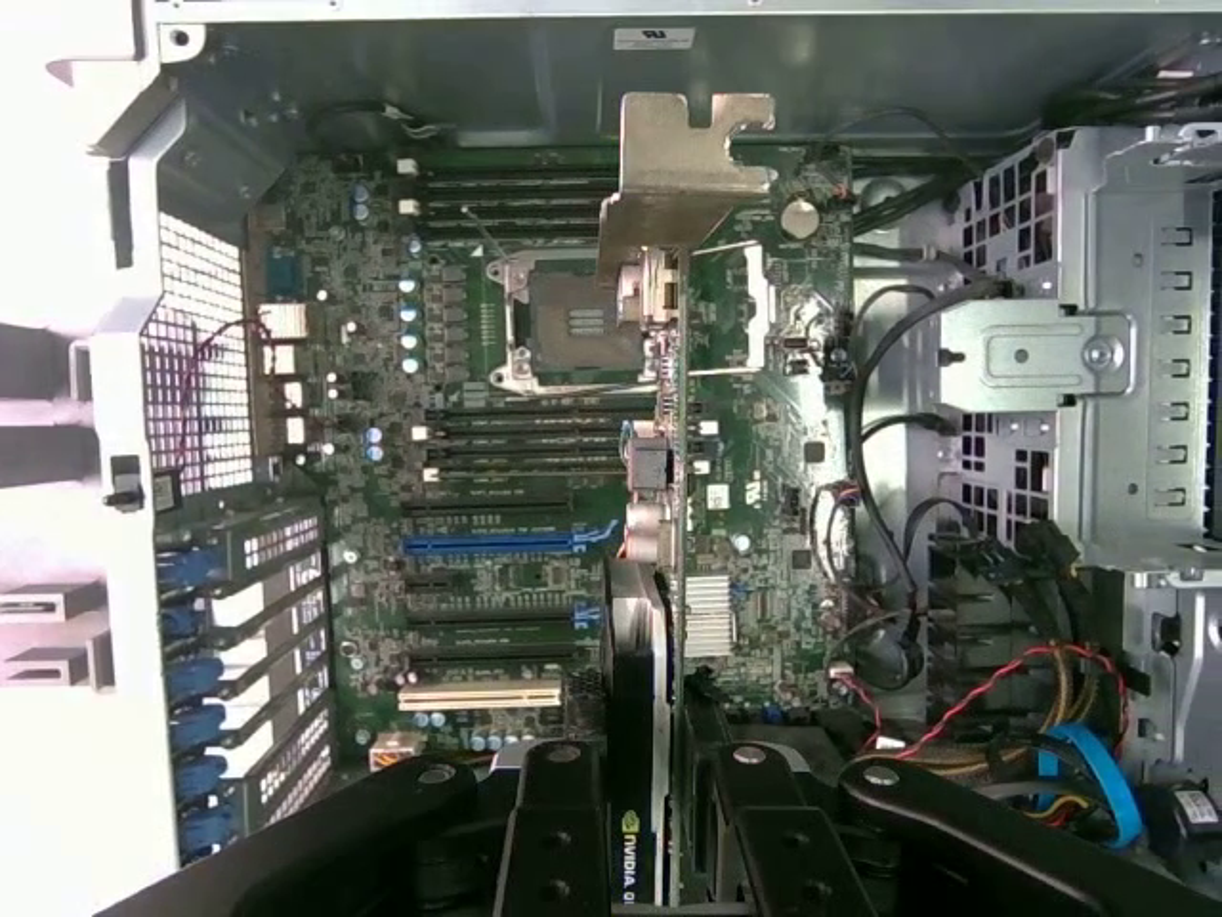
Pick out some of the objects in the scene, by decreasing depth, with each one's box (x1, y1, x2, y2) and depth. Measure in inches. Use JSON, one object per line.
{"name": "black cable", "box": [863, 413, 959, 441], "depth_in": 16.3}
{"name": "green motherboard", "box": [250, 143, 852, 757], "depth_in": 15.7}
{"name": "black cable", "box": [853, 243, 985, 281], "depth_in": 15.6}
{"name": "black cable", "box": [846, 279, 1004, 630], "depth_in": 13.3}
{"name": "black cable", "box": [974, 779, 1107, 808], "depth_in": 11.4}
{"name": "blue cable", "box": [1037, 722, 1144, 848], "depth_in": 10.4}

